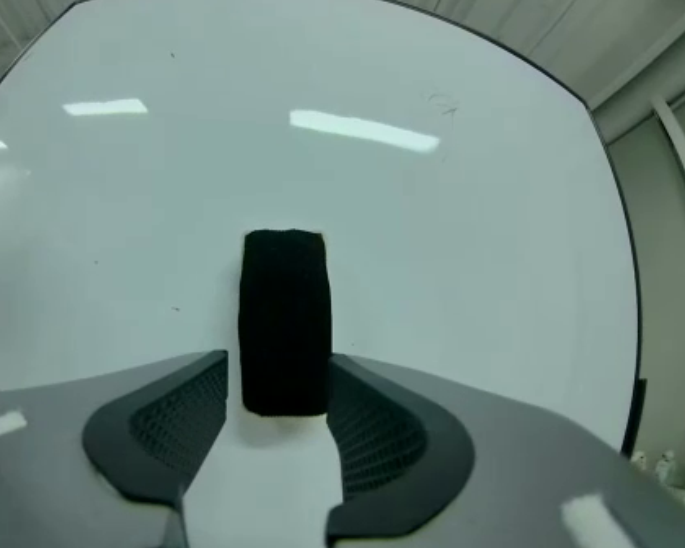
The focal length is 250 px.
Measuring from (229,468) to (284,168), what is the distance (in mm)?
226

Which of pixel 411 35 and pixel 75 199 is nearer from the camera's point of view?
pixel 75 199

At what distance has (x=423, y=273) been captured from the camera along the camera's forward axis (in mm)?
193

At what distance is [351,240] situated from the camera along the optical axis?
18.2 cm

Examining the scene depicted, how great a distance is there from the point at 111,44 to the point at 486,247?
497mm

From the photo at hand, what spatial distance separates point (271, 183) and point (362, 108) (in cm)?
12.0

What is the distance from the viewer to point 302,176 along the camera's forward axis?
17.9 cm

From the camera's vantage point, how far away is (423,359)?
18.4 centimetres

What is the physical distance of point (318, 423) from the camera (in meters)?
0.159

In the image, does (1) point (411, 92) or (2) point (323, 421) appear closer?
(2) point (323, 421)

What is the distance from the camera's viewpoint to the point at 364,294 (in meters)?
0.179

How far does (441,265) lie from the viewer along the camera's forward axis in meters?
0.199

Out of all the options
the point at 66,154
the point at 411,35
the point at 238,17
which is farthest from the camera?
the point at 411,35

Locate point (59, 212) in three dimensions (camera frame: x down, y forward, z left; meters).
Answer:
(-0.046, 0.119, 0.236)

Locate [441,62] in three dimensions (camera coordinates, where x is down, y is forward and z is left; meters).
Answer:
(-0.261, 0.251, -0.142)

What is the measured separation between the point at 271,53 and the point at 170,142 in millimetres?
151

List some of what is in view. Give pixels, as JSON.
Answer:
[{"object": "eraser", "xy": [284, 322]}]

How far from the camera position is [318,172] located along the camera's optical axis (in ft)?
0.602
